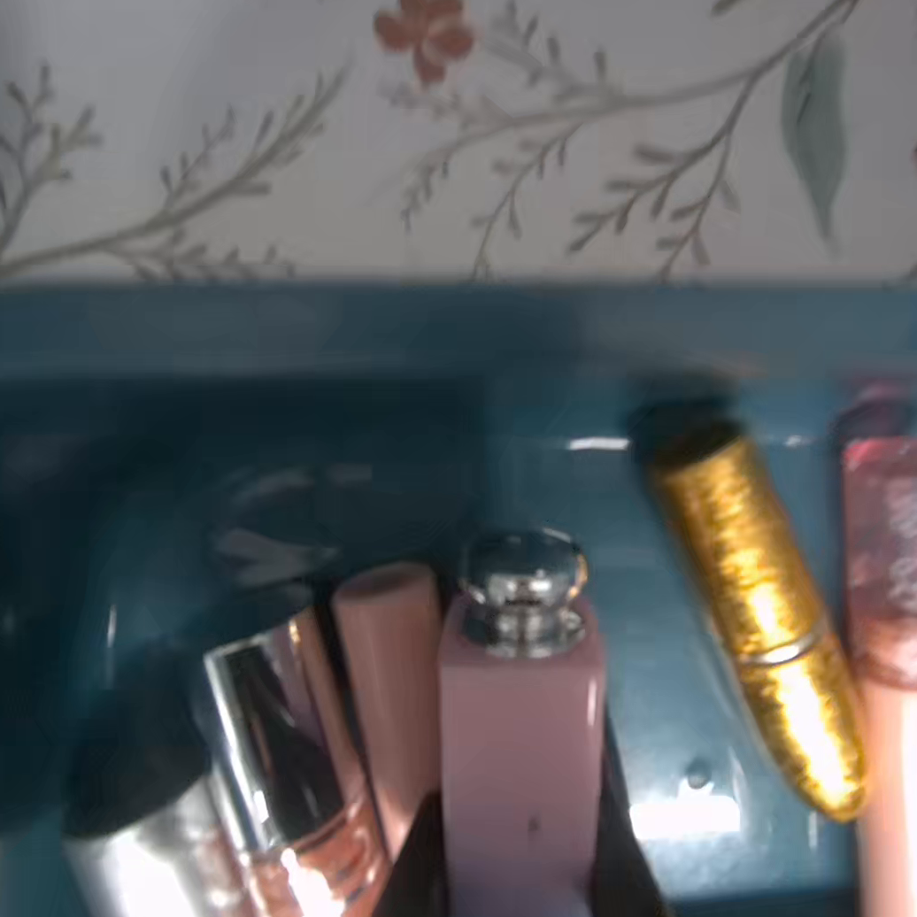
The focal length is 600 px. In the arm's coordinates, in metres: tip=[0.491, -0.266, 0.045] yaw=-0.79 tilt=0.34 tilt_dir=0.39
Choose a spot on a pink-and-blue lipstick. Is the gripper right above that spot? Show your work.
Pink-and-blue lipstick: pixel (519, 717)
Spot straight below the gripper: (513, 821)
Error right in the picture ~ -0.002 m
Error up in the picture ~ 0.028 m
Picture right, in the arm's axes = (cos(yaw), sin(yaw)) = (cos(-0.79), sin(-0.79)) = (0.704, -0.710)
Picture up, in the arm's axes = (-sin(yaw), cos(yaw)) = (0.710, 0.704)
Move = error right * picture right + error up * picture up = -0.002 * (0.704, -0.710) + 0.028 * (0.710, 0.704) = (0.018, 0.021) m
Goal = tip + move = (0.491, -0.266) + (0.018, 0.021) = (0.509, -0.245) m
Distance to move = sqrt(0.018**2 + 0.021**2) = 0.028 m
Lined up (within 0.02 m)? 0.028 >= 0.02, so no
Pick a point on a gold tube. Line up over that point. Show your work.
Gold tube: pixel (758, 624)
Spot straight below the gripper: (513, 821)
Error right in the picture ~ 0.041 m
Error up in the picture ~ 0.028 m
Picture right, in the arm's axes = (cos(yaw), sin(yaw)) = (cos(-0.79), sin(-0.79)) = (0.704, -0.710)
Picture up, in the arm's axes = (-sin(yaw), cos(yaw)) = (0.710, 0.704)
Move = error right * picture right + error up * picture up = 0.041 * (0.704, -0.710) + 0.028 * (0.710, 0.704) = (0.049, -0.009) m
Goal = tip + move = (0.491, -0.266) + (0.049, -0.009) = (0.540, -0.275) m
Distance to move = sqrt(0.049**2 + (-0.009)**2) = 0.050 m
Lined up before moving (within 0.02 m)? 0.050 >= 0.02, so no
